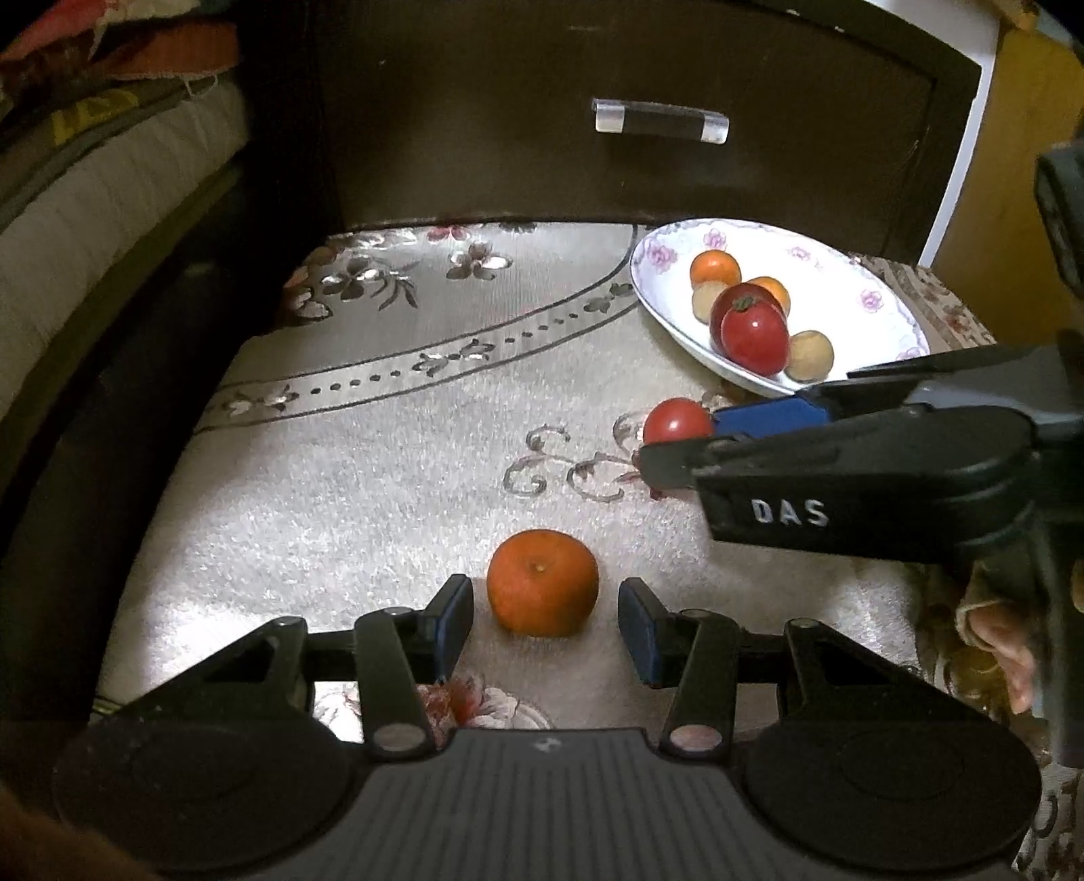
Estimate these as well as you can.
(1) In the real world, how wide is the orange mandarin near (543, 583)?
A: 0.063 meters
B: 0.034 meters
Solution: B
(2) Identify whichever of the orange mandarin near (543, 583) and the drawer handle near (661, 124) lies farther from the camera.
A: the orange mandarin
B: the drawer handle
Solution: B
